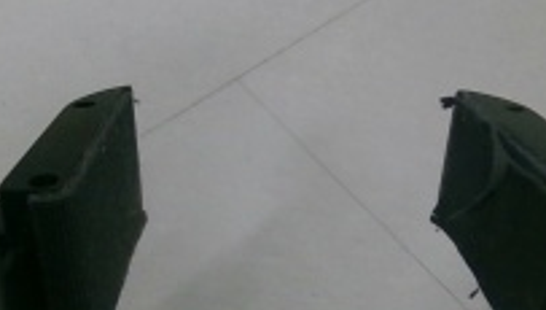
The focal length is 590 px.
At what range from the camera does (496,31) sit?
0.629 ft

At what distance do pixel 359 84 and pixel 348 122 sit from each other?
0.014m

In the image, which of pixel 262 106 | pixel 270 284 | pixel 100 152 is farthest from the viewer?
pixel 262 106

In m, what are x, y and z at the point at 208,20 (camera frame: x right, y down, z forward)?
(-0.020, -0.041, 0.183)

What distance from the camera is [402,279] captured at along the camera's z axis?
0.143 metres

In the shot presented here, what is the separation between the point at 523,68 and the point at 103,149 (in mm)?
142

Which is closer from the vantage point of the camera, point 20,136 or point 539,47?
point 20,136

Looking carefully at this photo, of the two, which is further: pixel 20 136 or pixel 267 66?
pixel 267 66

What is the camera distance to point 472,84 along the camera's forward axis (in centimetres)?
17.9

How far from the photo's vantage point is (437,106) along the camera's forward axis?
17.3cm

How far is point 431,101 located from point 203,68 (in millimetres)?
67

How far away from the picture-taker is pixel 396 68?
179mm

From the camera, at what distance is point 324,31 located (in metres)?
0.185

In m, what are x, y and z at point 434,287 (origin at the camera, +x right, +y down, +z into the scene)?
(0.039, 0.032, 0.142)

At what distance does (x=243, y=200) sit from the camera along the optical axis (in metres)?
0.149

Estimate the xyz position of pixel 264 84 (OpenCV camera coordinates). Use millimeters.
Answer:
(-3, -20, 171)

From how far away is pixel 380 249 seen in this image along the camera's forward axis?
0.479 ft

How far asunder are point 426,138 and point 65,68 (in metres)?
0.105

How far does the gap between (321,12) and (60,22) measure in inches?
3.18

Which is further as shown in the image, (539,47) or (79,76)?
(539,47)

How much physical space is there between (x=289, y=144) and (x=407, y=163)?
3.3cm

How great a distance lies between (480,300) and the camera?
5.61 inches

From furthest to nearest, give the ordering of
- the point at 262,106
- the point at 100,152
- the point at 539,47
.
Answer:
the point at 539,47 → the point at 262,106 → the point at 100,152
